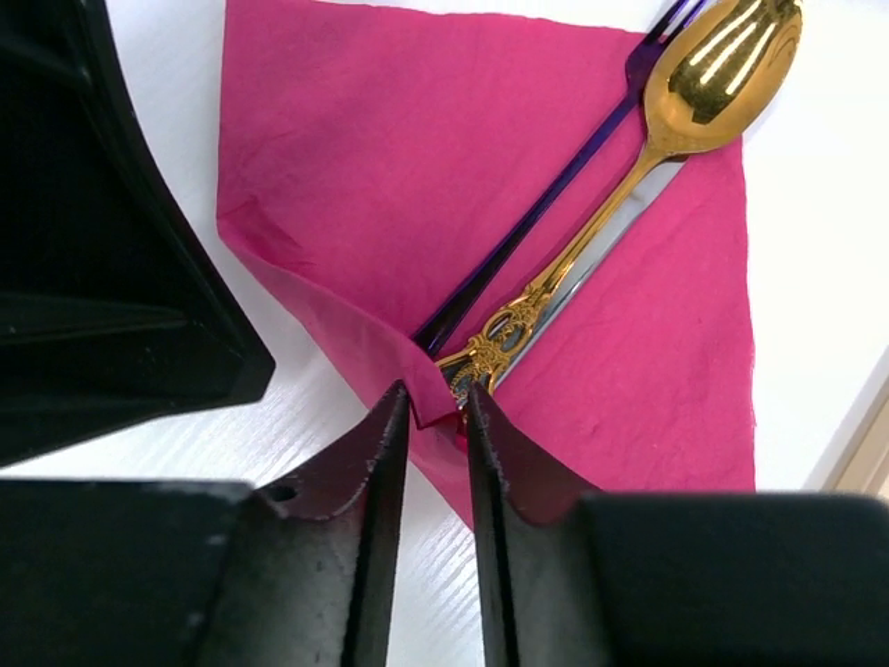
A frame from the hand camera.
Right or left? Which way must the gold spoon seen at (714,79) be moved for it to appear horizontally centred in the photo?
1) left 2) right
1)

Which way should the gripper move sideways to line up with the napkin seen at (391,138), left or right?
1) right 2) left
2)

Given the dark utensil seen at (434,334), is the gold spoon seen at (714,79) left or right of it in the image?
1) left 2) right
2)

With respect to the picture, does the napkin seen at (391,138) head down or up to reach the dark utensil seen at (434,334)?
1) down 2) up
1)

